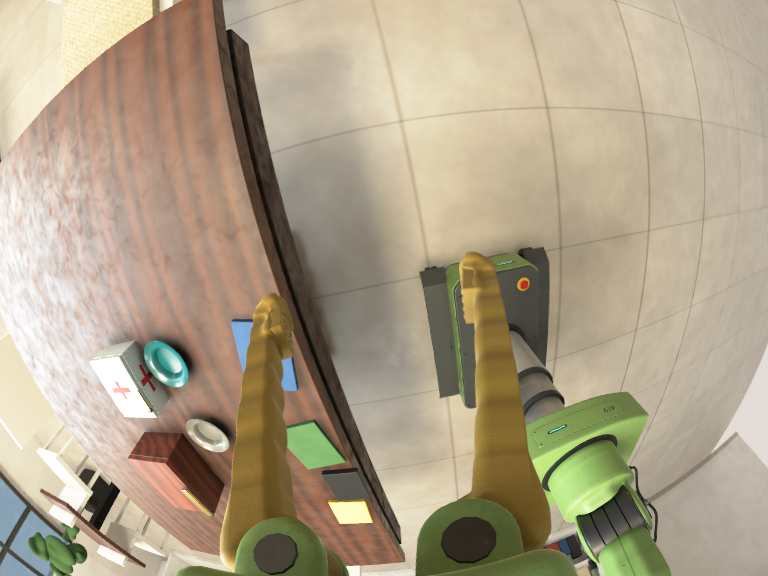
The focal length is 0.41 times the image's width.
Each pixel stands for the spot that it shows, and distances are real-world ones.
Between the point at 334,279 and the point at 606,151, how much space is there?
51.93 inches

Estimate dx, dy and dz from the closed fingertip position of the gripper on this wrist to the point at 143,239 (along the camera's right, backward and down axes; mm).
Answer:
(-368, -208, -78)

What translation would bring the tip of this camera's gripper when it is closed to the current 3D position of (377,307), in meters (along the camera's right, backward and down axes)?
(-0.021, -1.106, 0.078)

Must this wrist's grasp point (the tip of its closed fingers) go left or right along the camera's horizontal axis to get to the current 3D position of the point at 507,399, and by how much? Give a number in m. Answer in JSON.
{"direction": "right", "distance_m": 0.037}

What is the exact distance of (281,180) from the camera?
1.071 m

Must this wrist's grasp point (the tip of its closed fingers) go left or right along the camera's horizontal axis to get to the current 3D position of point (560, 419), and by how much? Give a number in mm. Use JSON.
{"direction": "right", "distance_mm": 386}

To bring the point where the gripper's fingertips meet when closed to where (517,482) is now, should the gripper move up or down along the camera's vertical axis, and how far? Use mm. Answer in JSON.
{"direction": "down", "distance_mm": 35}

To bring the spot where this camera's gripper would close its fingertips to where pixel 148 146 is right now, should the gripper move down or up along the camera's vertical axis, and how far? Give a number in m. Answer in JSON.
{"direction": "up", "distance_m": 0.208}

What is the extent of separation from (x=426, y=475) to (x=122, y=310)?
191.4cm

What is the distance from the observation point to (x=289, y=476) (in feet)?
0.238

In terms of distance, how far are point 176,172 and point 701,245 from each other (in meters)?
2.436

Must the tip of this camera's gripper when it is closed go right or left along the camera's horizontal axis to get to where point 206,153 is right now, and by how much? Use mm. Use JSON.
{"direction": "left", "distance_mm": 231}

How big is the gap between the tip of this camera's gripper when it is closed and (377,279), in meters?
1.061

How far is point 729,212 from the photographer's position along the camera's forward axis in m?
1.129

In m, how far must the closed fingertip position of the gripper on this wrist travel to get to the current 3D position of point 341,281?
1.070

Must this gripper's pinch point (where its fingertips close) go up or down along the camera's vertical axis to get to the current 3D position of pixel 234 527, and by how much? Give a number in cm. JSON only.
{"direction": "down", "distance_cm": 4.9}

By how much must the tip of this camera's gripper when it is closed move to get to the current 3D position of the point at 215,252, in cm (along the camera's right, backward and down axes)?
(-23.3, -22.4, -5.3)

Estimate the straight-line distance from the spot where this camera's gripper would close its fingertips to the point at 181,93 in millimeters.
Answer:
406

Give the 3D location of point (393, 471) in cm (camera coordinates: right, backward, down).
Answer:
(5.9, -171.5, 114.1)

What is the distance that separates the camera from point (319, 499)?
631 millimetres
